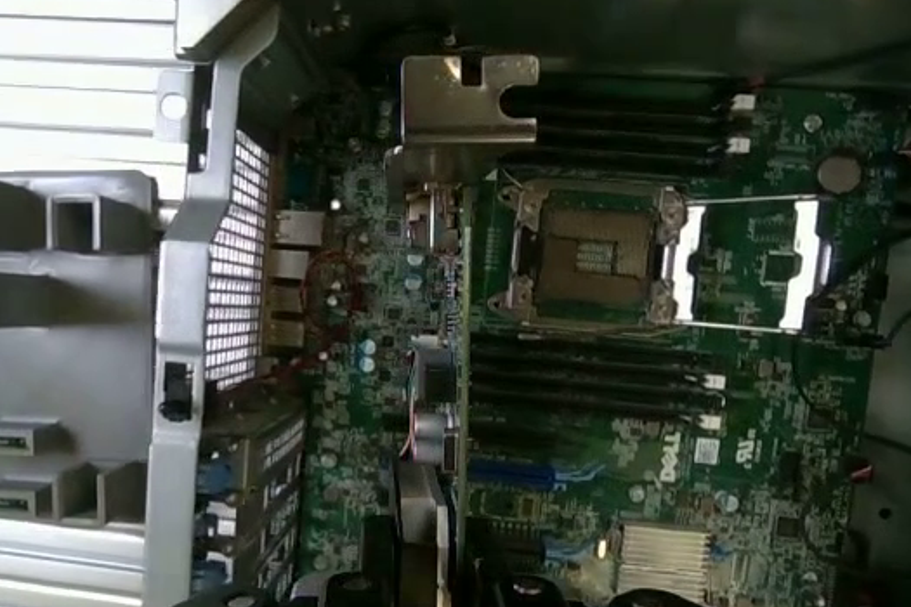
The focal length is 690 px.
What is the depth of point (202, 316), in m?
0.221
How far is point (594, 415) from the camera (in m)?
0.355
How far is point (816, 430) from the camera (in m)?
0.342
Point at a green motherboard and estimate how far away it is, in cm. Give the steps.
Position in the image: (630, 434)
Opposite edges: (349, 309), (869, 374)
Size in pixels = √((869 - 349)² + (374 - 309)²) = 524 px
True size ≈ 26.5 cm
Depth = focal length × true size / size in pixels = 690 × 26.5 / 524 = 34.9 cm
